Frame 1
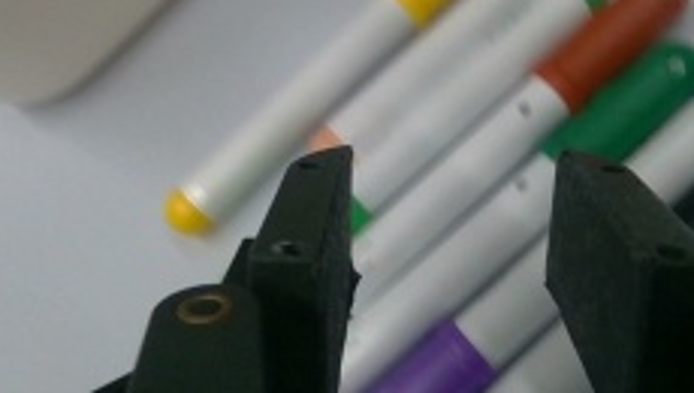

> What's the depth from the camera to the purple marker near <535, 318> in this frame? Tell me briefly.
It's 0.154 metres away.
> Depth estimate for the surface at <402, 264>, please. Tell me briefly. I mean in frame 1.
The depth is 0.167 metres.
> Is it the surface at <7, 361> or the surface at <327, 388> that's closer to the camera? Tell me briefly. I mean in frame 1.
The surface at <327, 388>, by the look of it.
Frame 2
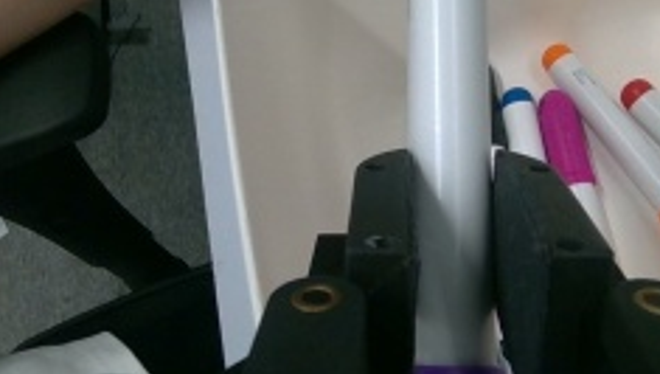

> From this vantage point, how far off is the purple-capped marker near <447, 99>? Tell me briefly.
Close to 0.095 metres.
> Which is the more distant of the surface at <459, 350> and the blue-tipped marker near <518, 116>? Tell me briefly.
I think the blue-tipped marker near <518, 116>.
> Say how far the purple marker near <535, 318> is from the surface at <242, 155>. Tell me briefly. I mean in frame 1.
Close to 0.091 metres.
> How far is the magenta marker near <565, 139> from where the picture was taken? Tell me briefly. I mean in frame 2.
Its depth is about 0.247 metres.
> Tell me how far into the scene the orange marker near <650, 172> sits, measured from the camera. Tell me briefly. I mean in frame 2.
It's about 0.230 metres away.
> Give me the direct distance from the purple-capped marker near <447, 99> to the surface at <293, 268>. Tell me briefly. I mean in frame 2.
Approximately 0.069 metres.
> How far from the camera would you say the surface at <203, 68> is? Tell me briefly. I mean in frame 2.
The surface at <203, 68> sits about 0.353 metres away.
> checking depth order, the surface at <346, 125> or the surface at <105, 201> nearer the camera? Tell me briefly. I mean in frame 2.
The surface at <346, 125> is the nearer one.
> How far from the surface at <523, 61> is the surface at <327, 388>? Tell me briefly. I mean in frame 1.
I get 0.121 metres.
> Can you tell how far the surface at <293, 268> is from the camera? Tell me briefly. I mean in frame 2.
Around 0.149 metres.
